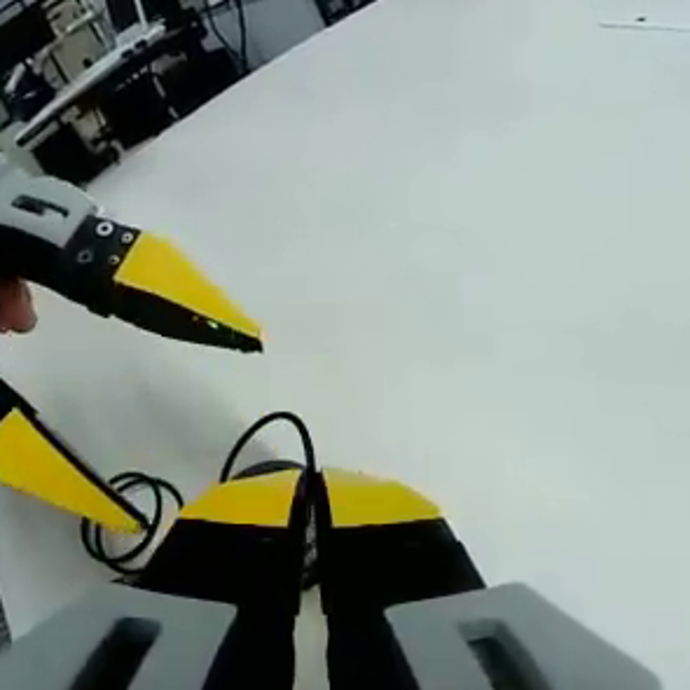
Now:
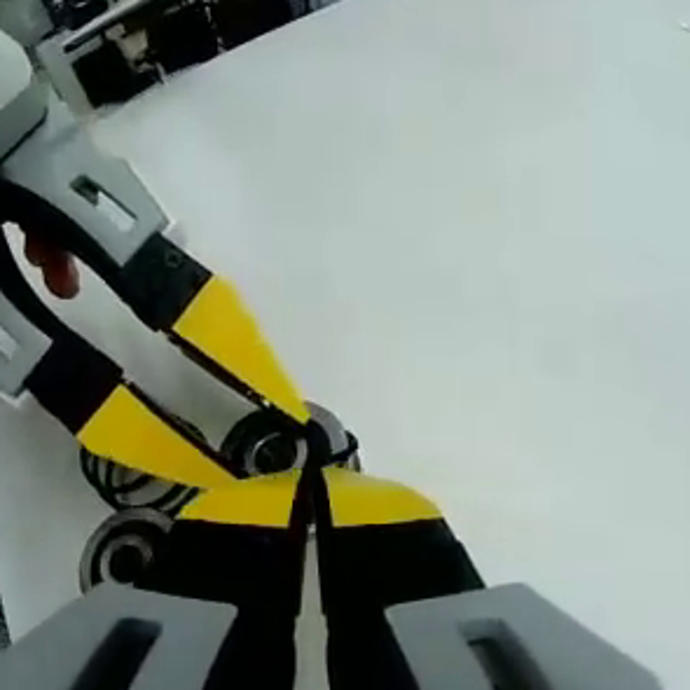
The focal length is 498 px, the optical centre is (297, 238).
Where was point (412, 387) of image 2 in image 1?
[366, 427]
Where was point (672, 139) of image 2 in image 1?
[600, 141]
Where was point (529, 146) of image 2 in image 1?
[460, 176]
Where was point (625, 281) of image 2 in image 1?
[562, 292]
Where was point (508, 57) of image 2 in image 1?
[436, 90]
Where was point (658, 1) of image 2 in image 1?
[579, 2]
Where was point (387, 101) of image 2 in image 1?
[323, 155]
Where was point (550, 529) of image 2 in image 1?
[512, 540]
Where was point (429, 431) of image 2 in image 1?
[386, 466]
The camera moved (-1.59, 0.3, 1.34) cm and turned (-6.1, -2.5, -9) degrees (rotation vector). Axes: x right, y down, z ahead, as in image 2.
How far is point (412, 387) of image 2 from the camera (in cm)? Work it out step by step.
In image 1: (366, 427)
Lens distortion: too large to triangulate
Depth by eye: about 15.8 cm
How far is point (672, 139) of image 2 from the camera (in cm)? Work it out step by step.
In image 1: (600, 141)
Lens distortion: too large to triangulate
Depth by eye: about 20.5 cm
